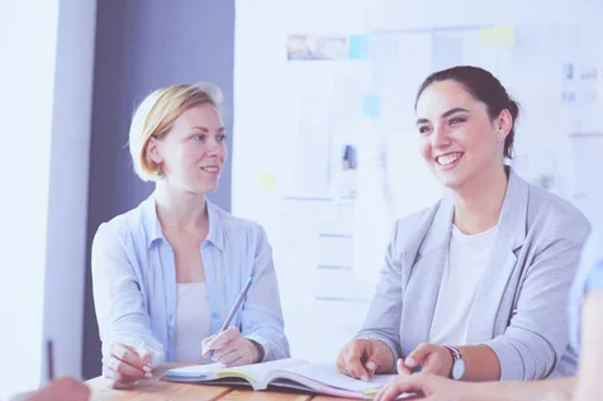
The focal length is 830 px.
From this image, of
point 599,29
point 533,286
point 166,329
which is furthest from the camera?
point 599,29

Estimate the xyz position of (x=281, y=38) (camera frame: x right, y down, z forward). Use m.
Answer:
(-0.08, -0.65, 3.33)

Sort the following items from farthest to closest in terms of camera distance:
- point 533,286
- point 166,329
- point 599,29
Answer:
point 599,29, point 166,329, point 533,286

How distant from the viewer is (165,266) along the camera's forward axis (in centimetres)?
226

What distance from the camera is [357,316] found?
321 cm

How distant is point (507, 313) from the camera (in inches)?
74.4

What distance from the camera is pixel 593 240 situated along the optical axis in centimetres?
88

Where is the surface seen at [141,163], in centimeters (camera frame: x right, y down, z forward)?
(-50, -11, 256)

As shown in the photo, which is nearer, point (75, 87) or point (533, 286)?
point (533, 286)

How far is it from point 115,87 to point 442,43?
139 centimetres

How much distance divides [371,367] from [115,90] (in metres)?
2.25

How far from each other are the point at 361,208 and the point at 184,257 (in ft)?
3.43

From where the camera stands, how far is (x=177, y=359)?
7.37 ft

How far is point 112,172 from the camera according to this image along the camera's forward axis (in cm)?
350

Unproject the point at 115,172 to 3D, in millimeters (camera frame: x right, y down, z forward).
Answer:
(-788, -118, 3499)

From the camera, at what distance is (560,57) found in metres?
3.07

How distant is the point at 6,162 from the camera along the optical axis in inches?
124

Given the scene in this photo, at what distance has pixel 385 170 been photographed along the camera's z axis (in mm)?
3200

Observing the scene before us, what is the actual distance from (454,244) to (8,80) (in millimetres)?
1938

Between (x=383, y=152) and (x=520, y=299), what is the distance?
141 cm

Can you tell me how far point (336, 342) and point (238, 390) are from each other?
172 centimetres

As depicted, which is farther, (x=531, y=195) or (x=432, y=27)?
(x=432, y=27)
